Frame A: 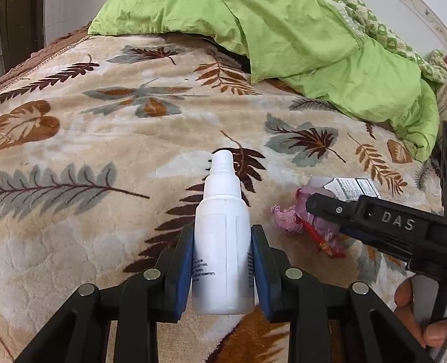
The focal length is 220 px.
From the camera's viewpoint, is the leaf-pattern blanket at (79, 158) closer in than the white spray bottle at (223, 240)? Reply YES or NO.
NO
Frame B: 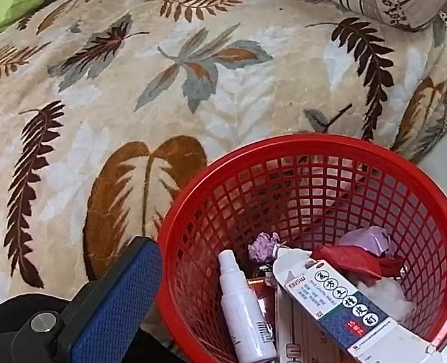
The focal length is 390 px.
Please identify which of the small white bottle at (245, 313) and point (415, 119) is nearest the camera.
the small white bottle at (245, 313)
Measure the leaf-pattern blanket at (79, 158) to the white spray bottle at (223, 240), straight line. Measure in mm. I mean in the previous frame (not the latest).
178 mm
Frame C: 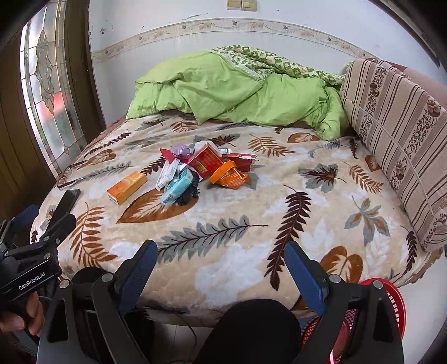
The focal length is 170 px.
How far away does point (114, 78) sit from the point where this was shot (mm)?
846 mm
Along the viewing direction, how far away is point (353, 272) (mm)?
220 mm
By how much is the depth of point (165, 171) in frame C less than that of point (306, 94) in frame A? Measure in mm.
71 mm
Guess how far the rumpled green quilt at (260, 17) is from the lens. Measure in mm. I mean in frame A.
346 mm
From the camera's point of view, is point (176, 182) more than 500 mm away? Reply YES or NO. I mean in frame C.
NO
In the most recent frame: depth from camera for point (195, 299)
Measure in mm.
231 mm
